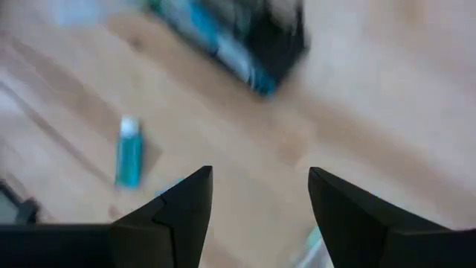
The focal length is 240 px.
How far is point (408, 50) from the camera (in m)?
0.239
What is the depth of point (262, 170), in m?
0.284
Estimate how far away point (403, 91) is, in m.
0.241
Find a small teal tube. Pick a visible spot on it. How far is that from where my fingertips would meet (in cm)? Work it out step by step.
Where the fingertips would meet: pixel (261, 176), depth ≈ 10.9 cm
Small teal tube: pixel (128, 164), depth ≈ 31.7 cm
Forward = object depth − fingertip depth = 31.7 − 10.9 = 20.8 cm
Right of the fingertips ≈ -15.6 cm
Down from the fingertips ≈ 2.0 cm
Distance = √(forward² + right² + down²) = √(20.8² + (-15.6)² + 2.0²) = 26.1 cm
